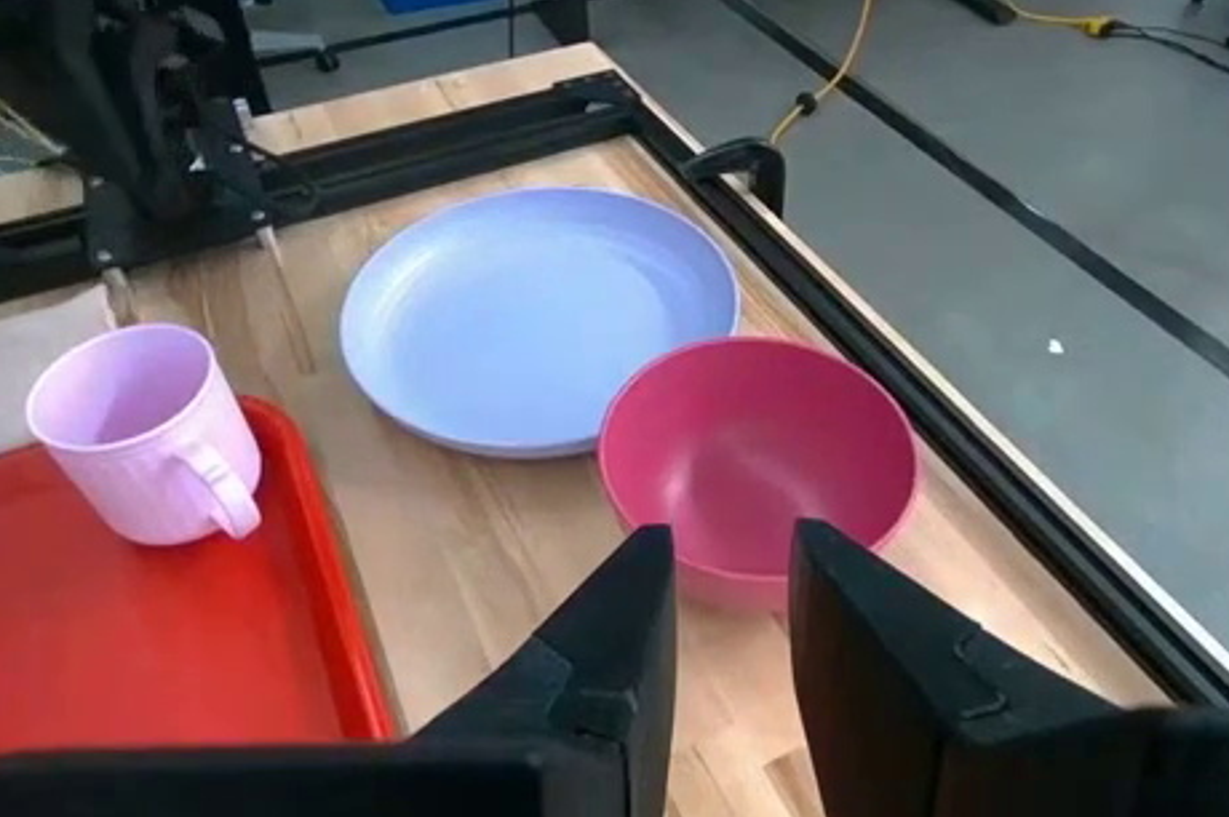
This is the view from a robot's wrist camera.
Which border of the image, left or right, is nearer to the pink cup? Left
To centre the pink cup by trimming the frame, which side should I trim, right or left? Right
